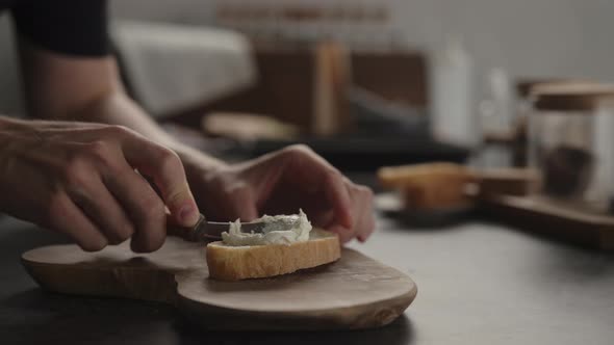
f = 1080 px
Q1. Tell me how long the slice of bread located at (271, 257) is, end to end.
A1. Around 8.9 centimeters, longest side.

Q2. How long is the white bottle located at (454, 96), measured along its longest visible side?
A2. It comes to about 19.3 centimeters.

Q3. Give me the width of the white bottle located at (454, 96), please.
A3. Just about 7.4 centimeters.

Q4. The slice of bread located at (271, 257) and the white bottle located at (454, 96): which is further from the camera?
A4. The farther one is the white bottle.

